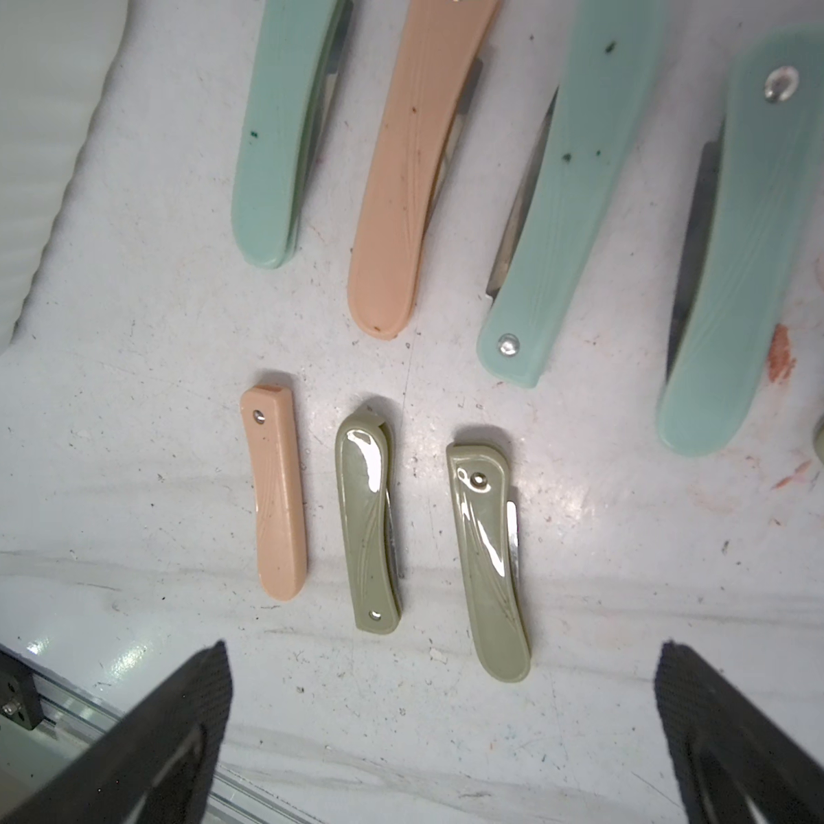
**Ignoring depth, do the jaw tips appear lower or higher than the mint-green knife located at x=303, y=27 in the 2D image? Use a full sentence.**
The jaw tips are lower in the 2D image.

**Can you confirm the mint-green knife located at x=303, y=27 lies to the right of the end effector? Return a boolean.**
False

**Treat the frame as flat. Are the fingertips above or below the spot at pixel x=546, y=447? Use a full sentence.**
In the frame, the fingertips are below the spot at pixel x=546, y=447.

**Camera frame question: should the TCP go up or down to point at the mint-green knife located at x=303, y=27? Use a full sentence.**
In the camera picture, the jaws need to travel toward the mint-green knife located at x=303, y=27 by going up.

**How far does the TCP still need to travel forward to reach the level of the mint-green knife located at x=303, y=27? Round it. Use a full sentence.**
The remaining forward travel before the fingers are even with the mint-green knife located at x=303, y=27 is 0.09 m.

